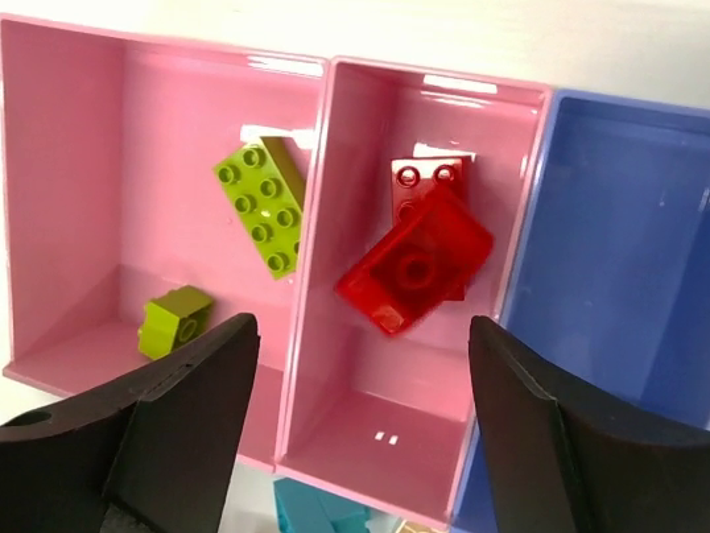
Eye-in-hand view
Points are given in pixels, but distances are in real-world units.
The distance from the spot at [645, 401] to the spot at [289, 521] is 0.18 m.
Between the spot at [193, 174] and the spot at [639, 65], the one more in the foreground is the spot at [639, 65].
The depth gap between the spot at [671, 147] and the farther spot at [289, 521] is 0.06 m.
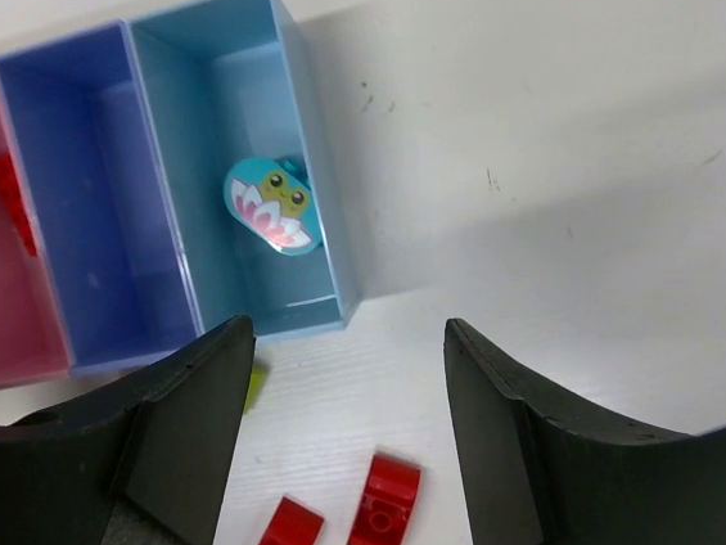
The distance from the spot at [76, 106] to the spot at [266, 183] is 0.13 m.
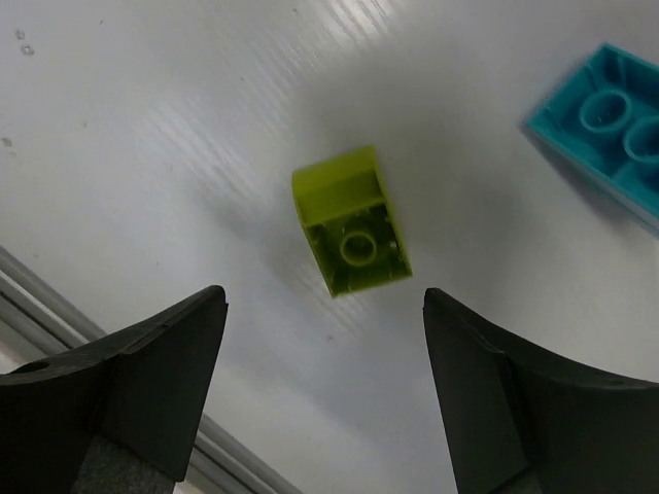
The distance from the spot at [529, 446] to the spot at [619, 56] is 0.12 m.
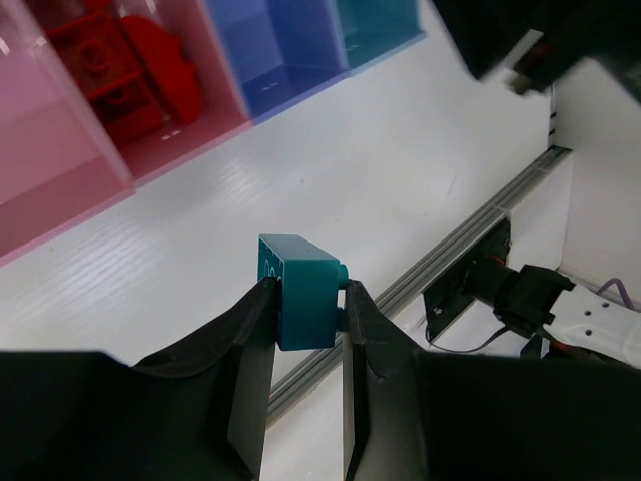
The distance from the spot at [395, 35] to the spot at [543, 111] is 0.39 m.
